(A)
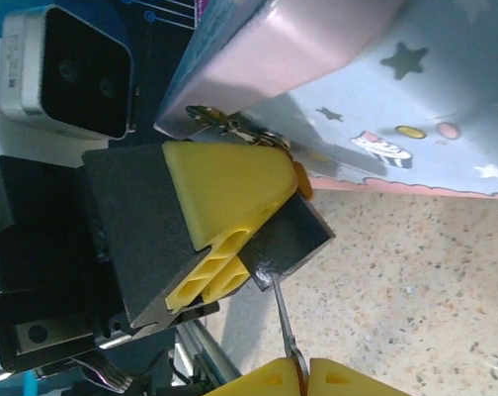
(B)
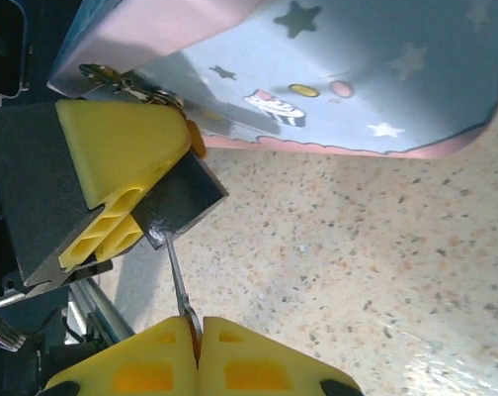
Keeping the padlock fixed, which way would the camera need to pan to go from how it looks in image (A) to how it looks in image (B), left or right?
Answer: right
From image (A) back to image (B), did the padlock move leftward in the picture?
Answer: yes
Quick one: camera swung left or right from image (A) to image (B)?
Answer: right
